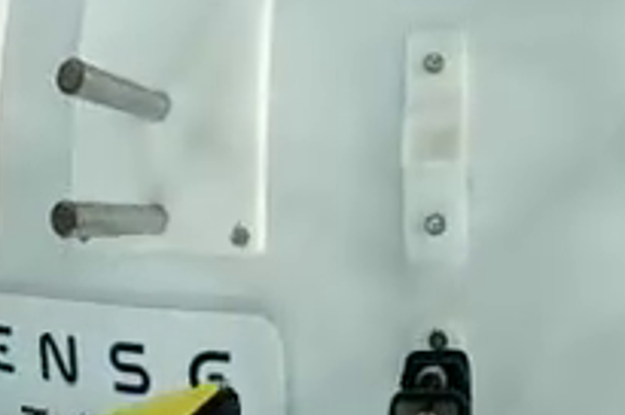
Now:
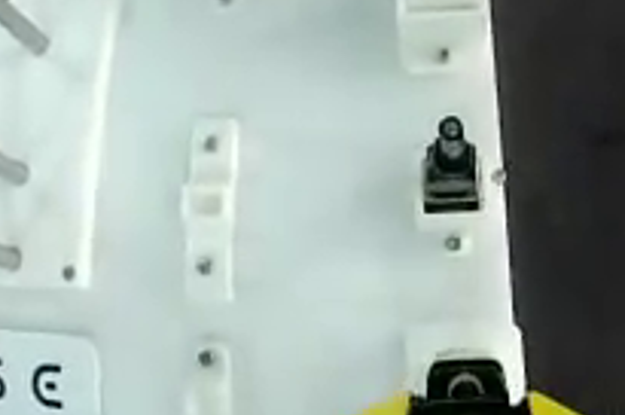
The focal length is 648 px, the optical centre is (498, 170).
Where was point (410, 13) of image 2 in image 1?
out of view
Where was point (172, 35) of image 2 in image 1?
out of view
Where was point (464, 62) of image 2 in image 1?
out of view
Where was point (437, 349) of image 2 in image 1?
out of view
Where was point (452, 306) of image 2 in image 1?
out of view
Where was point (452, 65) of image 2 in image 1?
out of view
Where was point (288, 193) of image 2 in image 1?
[537, 130]
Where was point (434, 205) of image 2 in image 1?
out of view
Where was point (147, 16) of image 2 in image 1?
out of view
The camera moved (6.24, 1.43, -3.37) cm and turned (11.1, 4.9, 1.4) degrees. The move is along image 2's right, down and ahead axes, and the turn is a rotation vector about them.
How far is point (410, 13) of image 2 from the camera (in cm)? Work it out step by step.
In image 1: out of view, so can't triangulate
Depth ≈ 19.6 cm
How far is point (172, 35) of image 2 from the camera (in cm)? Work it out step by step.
In image 1: out of view, so can't triangulate
Depth ≈ 20.7 cm
